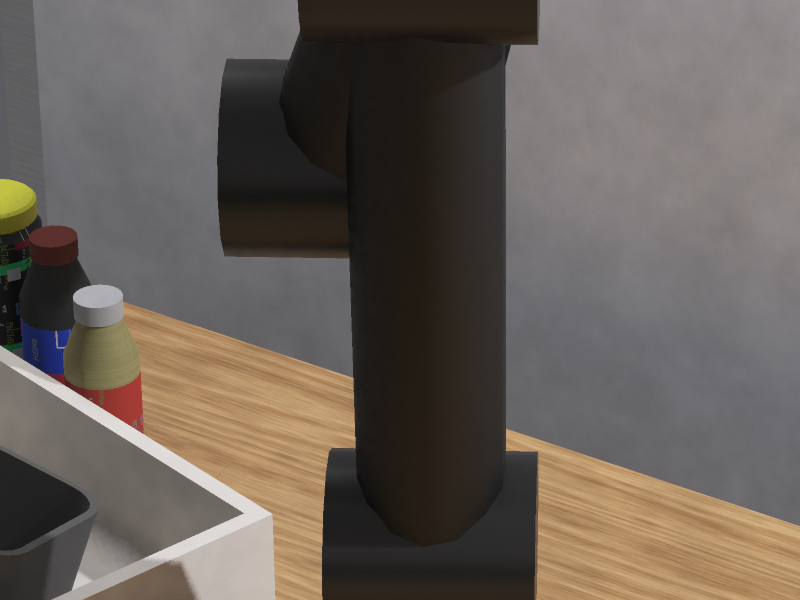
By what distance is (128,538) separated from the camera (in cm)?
209.2

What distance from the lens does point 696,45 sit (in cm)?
220.8

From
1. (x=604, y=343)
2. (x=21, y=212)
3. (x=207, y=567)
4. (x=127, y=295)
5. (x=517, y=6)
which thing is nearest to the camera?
(x=517, y=6)

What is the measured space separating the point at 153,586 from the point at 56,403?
0.207 m

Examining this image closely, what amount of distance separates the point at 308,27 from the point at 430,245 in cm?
13.8

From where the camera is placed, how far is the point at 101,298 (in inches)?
82.73

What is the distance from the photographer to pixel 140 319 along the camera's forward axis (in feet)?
7.700

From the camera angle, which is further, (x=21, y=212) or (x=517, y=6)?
(x=21, y=212)

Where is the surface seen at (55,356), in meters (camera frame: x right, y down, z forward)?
(-0.214, 0.035, 2.176)

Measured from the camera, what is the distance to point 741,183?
7.319 ft

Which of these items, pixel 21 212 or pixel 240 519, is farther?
pixel 21 212

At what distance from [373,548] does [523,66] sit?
0.572 metres

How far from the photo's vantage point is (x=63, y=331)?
2.168 meters

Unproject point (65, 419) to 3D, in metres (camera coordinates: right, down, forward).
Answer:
(-0.201, 0.072, 2.105)

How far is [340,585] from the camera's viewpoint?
1.812 meters

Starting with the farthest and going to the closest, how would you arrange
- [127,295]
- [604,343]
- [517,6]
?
[127,295] > [604,343] > [517,6]

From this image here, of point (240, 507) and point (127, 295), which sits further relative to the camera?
point (127, 295)

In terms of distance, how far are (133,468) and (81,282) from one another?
0.159 meters

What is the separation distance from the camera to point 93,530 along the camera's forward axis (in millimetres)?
2105

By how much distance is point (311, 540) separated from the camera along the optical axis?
6.881ft

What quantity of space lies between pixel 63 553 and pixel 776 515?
1.858 ft

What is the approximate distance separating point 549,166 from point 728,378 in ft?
0.601

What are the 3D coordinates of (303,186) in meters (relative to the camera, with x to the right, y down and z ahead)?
(-0.048, -0.056, 1.723)
